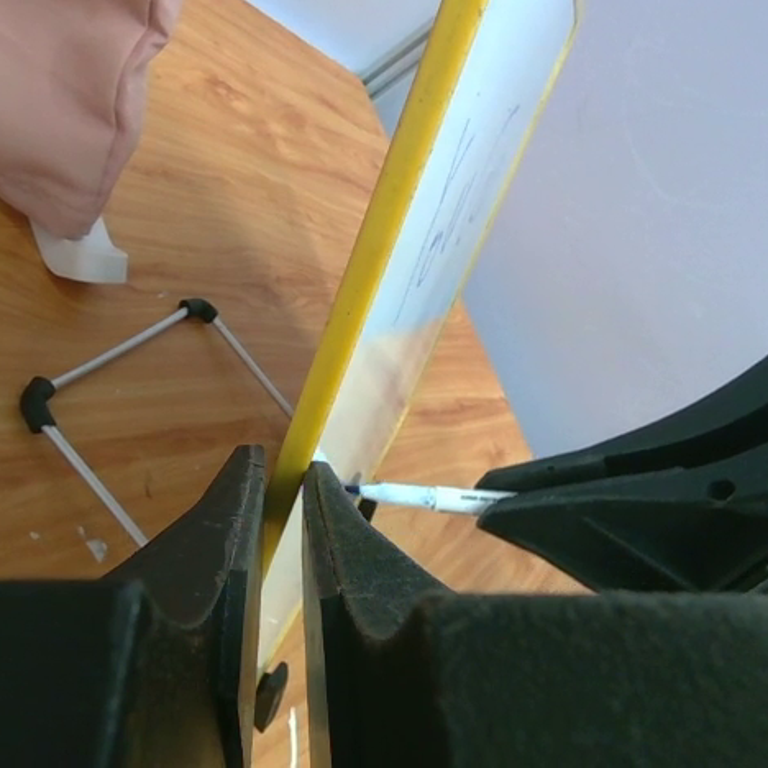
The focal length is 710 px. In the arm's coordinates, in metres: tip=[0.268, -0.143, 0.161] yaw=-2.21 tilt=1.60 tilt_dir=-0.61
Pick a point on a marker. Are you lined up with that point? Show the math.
Marker: at (440, 498)
Spot straight below the gripper: (283, 469)
Gap right in the picture ≈ 0.115 m
Gap up in the picture ≈ 0.062 m (measured parallel to the ground, though from here the point appears below the landing spot)
Picture right, in the arm's axes = (cos(yaw), sin(yaw)) = (cos(-2.21), sin(-2.21)) = (-0.597, -0.803)
Picture up, in the arm's axes = (-sin(yaw), cos(yaw)) = (0.803, -0.597)
Move = gap right × picture right + gap up × picture up = 0.115 × (-0.597, -0.803) + 0.062 × (0.803, -0.597) = (-0.019, -0.129) m
Target = tip + move = (0.268, -0.143) + (-0.019, -0.129) = (0.249, -0.272) m
Distance to move = √((-0.019)² + (-0.129)²) = 0.130 m
Lined up (within 0.02 m)? 0.130 ≥ 0.02, so no
